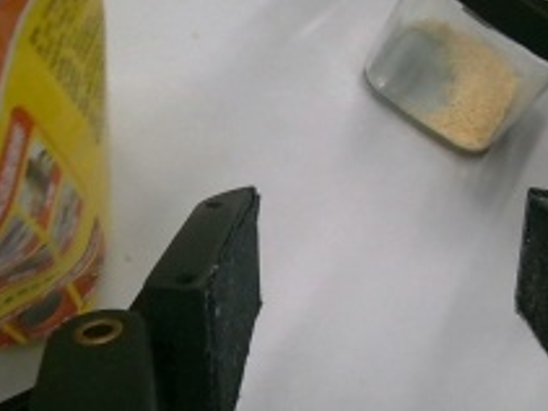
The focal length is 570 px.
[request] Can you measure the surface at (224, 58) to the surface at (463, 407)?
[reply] 0.175 meters
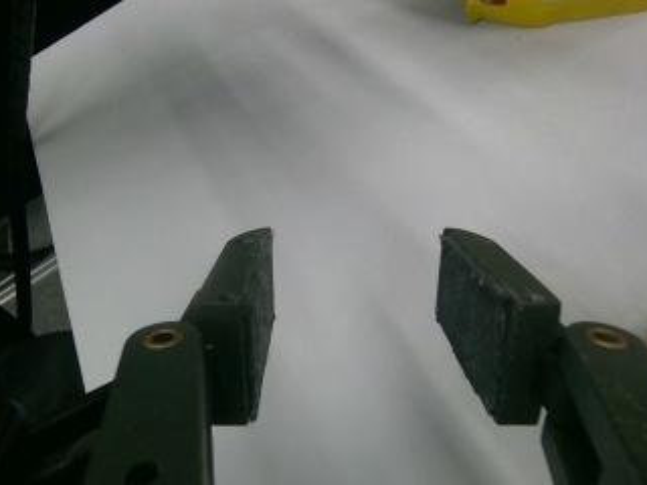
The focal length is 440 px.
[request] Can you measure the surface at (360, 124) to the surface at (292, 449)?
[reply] 0.150 meters
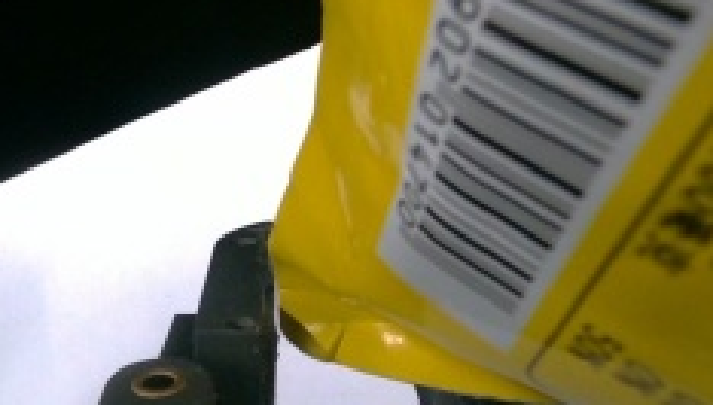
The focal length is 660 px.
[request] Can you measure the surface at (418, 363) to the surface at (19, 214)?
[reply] 0.330 meters
